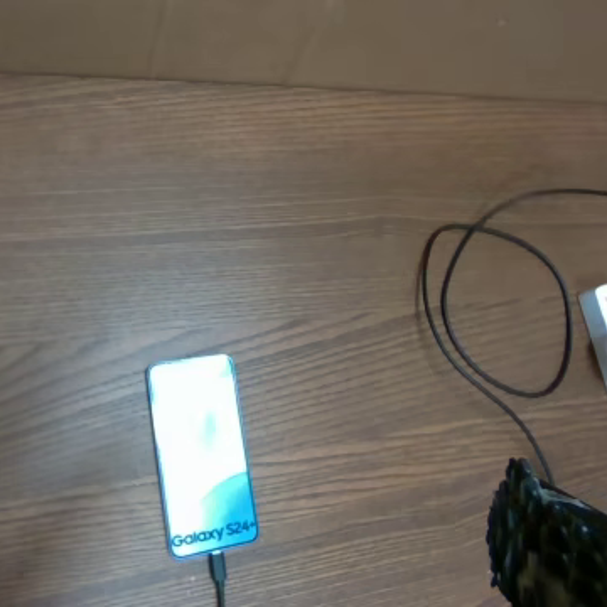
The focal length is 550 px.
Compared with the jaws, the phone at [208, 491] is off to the left.
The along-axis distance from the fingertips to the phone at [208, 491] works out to twenty-seven centimetres.
